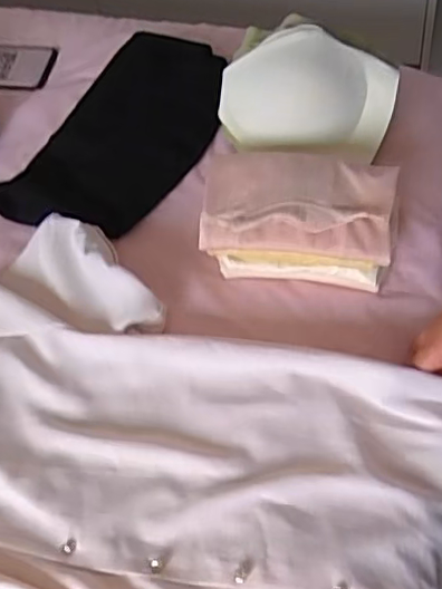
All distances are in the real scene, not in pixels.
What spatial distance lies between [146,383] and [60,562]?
163 millimetres

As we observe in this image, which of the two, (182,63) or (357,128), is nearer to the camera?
(357,128)

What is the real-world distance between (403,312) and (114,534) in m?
0.328

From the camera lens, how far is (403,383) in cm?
55.4

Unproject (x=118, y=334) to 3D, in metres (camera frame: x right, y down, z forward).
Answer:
(-0.093, 0.036, 0.625)

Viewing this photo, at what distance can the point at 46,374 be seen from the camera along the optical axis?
0.640m

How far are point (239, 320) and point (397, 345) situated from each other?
0.155 meters

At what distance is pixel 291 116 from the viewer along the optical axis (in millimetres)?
691

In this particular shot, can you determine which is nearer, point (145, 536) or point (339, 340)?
point (145, 536)

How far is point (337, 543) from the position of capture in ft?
1.738

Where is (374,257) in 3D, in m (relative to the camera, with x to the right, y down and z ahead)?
(0.147, -0.036, 0.614)

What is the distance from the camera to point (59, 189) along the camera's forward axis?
28.69 inches

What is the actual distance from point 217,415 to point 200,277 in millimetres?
153

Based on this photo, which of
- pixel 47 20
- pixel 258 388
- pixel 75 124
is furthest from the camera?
pixel 47 20

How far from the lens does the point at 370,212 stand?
0.624 metres

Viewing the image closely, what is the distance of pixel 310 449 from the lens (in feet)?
1.851

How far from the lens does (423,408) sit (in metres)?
0.566

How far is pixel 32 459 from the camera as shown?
59.9cm

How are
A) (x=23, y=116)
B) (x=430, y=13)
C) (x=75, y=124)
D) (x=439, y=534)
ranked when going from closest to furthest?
(x=439, y=534) → (x=75, y=124) → (x=23, y=116) → (x=430, y=13)

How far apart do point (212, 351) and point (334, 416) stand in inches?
4.85

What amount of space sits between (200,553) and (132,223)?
356 millimetres

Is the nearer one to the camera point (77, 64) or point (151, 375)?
point (151, 375)

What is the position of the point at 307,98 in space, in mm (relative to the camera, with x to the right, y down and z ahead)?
(93, -209, 686)
